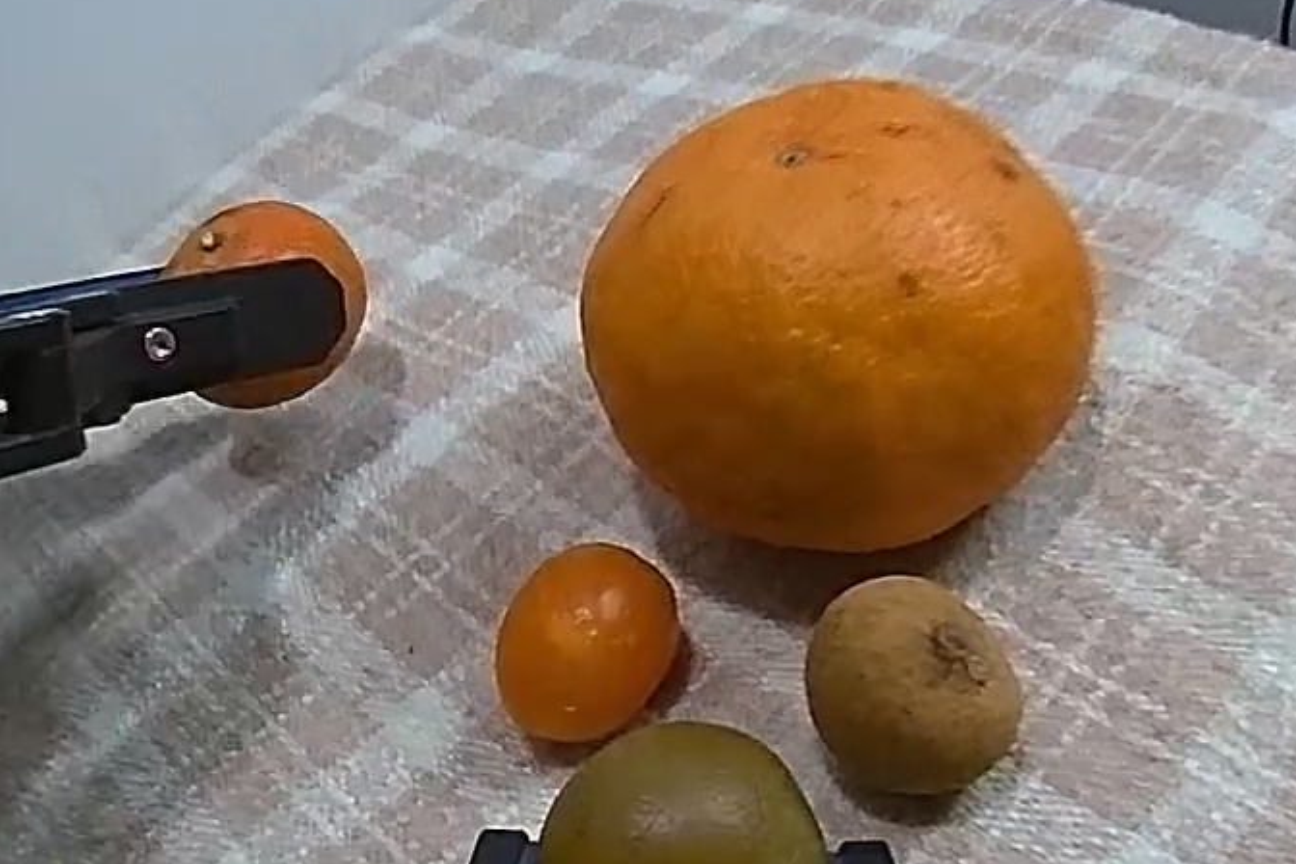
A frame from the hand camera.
**Question:** Between the claim that the brown fruit at (911, 685) is further left than the tiny orange at (585, 639) and the claim that the tiny orange at (585, 639) is further left than the brown fruit at (911, 685), which is mistaken, the first claim or the second claim?
**Answer:** the first claim

**Question:** Is the tiny orange at (585, 639) the wrong answer to 'which is more to the left in this image, the tiny orange at (585, 639) or the brown fruit at (911, 685)?'
**Answer:** no

